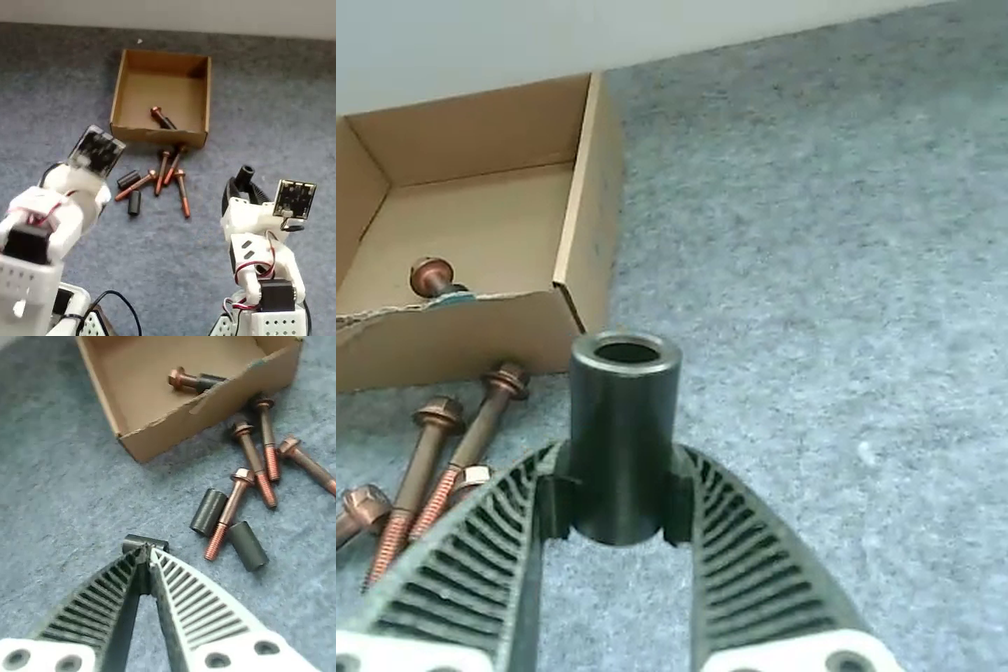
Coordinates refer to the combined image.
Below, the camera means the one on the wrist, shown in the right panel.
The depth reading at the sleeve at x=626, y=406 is 10 cm.
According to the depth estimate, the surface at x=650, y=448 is 10 cm from the camera.
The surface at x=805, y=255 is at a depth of 28 cm.
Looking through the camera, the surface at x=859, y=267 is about 27 cm away.
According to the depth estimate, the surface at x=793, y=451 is 22 cm from the camera.
